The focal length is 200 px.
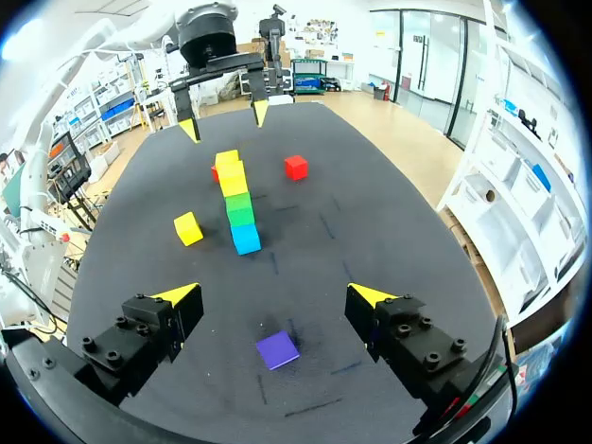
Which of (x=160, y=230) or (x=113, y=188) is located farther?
(x=113, y=188)

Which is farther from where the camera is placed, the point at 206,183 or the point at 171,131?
the point at 171,131

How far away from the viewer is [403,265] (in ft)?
0.783

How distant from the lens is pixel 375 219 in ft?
0.959

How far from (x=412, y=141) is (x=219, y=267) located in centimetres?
284.4

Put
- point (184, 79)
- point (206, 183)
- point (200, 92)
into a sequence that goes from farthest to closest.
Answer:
point (200, 92) → point (206, 183) → point (184, 79)

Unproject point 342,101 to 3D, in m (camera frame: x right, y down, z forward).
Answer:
(0.913, -2.225, 3.178)

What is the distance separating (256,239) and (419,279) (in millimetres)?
222

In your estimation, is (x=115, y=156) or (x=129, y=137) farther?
(x=129, y=137)

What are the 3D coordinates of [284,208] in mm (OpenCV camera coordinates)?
(-18, -20, 304)

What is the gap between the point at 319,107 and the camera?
0.631 metres

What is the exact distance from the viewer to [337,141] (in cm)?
45.1

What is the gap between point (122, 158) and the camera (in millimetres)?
2016

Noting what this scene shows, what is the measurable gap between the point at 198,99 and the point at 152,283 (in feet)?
12.552

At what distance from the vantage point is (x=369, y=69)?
379.1cm

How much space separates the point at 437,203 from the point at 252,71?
5.953 feet

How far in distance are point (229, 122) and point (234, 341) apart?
58.7 cm

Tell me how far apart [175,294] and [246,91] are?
3.967m

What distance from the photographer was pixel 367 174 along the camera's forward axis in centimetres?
36.7

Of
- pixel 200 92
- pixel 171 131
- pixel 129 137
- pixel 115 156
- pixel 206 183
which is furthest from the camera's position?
pixel 200 92

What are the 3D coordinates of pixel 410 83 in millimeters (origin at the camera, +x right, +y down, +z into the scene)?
(2589, -2961, 3040)

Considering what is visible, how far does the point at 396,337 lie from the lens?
5.6 centimetres

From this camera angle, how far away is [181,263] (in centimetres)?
23.5
